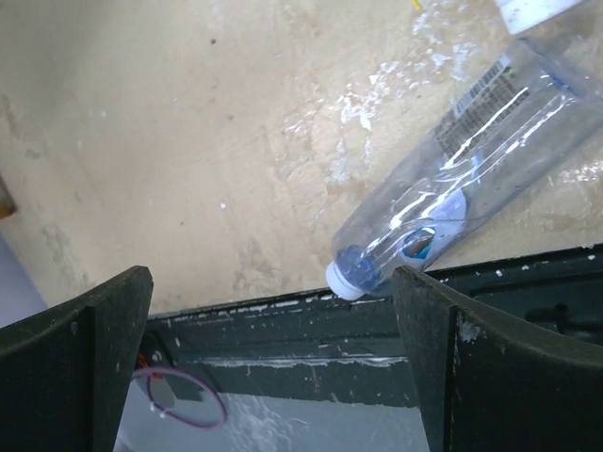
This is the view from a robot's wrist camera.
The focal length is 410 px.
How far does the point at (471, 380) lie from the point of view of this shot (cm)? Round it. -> 9 centimetres
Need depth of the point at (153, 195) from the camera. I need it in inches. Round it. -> 16 inches
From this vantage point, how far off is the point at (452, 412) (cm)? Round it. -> 10 centimetres
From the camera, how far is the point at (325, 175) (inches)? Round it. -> 12 inches
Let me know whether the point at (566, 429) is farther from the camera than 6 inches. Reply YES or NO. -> NO
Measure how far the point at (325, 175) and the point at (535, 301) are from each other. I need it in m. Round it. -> 0.16 metres
